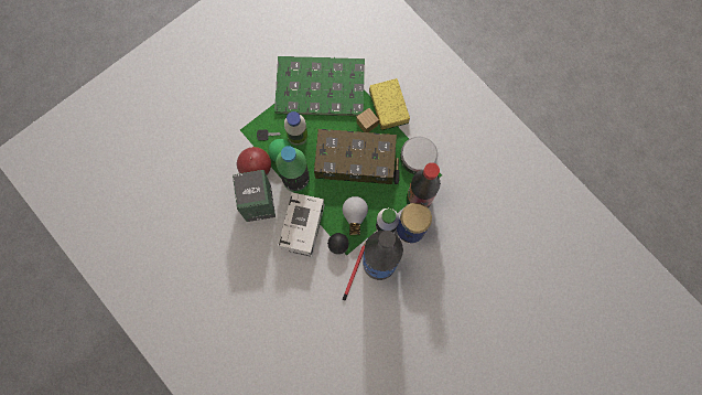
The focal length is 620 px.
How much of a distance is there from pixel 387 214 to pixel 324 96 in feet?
1.152

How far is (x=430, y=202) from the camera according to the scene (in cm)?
135.2

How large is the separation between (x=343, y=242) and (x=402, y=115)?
33.2 centimetres

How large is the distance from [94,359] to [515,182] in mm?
1638

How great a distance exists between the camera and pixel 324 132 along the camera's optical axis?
1406 mm

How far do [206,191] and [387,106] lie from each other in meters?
0.463

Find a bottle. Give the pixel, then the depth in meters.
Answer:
(293, 169), 1.287 meters

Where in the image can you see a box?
(301, 224)

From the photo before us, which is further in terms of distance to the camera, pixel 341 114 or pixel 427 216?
pixel 341 114

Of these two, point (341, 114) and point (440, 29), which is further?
point (440, 29)

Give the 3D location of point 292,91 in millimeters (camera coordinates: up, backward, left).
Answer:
(253, -1477, 139)

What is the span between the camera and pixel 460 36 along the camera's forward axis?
2.537 meters

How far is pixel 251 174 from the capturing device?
1308 mm

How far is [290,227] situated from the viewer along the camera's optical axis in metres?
1.348

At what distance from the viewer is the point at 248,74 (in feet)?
4.933

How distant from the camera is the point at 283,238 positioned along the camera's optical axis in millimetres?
1342

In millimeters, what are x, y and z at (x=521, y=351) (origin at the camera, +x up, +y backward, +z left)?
(-335, -1342, -372)

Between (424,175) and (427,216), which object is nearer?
(424,175)

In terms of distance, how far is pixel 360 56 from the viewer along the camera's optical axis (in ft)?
4.973

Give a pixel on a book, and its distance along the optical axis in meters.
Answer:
(320, 86), 1.480 meters
